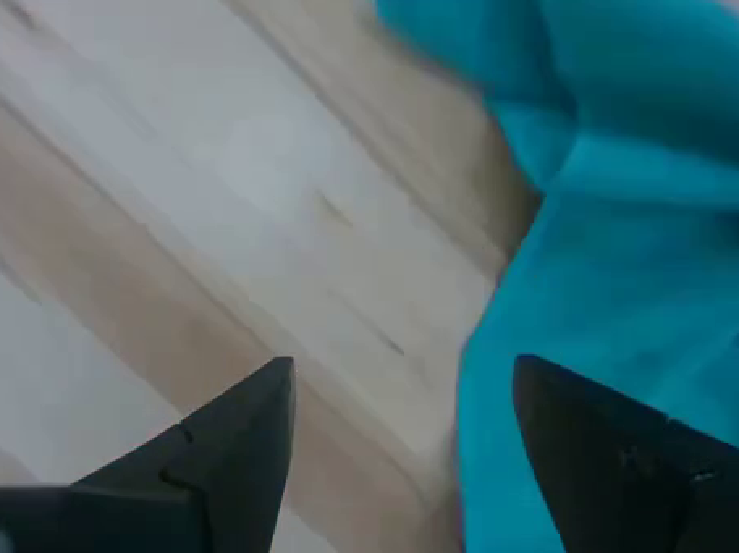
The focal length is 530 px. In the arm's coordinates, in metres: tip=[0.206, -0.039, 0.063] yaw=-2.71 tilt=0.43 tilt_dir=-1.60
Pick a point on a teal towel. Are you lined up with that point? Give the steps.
Teal towel: at (692, 151)
Where the gripper would land: (340, 342)
Gap right in the picture ≈ 0.095 m
Gap up in the picture ≈ 0.059 m
Picture right, in the arm's axes = (cos(yaw), sin(yaw)) = (cos(-2.71), sin(-2.71)) = (-0.908, -0.418)
Picture up, in the arm's axes = (-sin(yaw), cos(yaw)) = (0.418, -0.908)
Move = gap right · picture right + gap up · picture up = 0.095 · (-0.908, -0.418) + 0.059 · (0.418, -0.908) = (-0.062, -0.093) m
New position = tip + move = (0.206, -0.039) + (-0.062, -0.093) = (0.144, -0.132) m
Distance to move = √((-0.062)² + (-0.093)²) = 0.112 m
Lined up (within 0.02 m)? 0.112 ≥ 0.02, so no
